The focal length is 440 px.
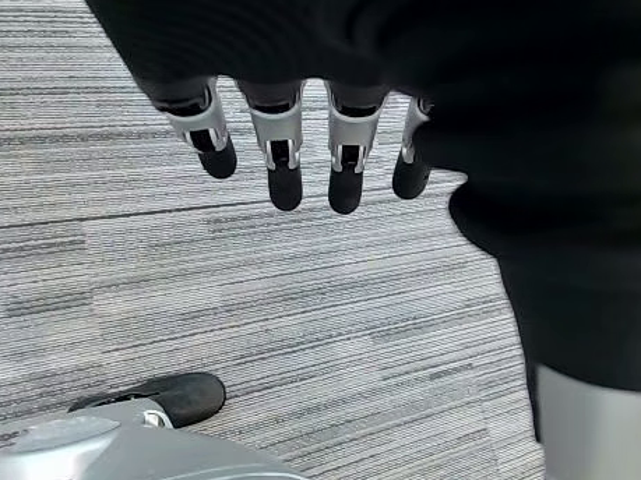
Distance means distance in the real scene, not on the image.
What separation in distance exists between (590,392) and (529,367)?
0.010 m

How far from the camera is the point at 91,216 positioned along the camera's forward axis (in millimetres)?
539

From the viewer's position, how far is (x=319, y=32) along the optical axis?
0.208 feet

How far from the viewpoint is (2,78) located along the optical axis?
0.541 m

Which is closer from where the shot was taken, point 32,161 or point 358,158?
point 358,158

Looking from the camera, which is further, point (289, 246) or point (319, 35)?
point (289, 246)

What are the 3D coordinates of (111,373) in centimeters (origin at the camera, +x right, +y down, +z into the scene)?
(-24.6, 15.8, 51.1)

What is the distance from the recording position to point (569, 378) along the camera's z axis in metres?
0.060

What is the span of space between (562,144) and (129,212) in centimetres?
56.8

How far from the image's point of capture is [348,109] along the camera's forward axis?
0.394 ft

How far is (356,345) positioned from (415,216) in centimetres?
21.7

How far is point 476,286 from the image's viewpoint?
0.679 metres

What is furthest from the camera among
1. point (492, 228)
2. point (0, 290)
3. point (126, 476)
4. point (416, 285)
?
point (416, 285)

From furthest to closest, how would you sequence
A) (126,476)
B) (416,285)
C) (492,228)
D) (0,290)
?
1. (416,285)
2. (0,290)
3. (126,476)
4. (492,228)

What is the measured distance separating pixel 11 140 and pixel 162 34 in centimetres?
57.2

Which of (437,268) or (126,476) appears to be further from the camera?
(437,268)

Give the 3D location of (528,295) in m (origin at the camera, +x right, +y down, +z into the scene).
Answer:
(0.029, 0.008, 0.059)

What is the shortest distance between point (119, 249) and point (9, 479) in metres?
0.336

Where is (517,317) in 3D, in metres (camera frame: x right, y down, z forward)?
(0.031, 0.012, 0.067)

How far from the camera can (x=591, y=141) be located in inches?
1.66

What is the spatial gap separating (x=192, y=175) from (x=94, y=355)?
9.78 inches

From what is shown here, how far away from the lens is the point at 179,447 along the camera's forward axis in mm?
177

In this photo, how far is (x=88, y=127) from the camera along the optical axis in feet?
1.821
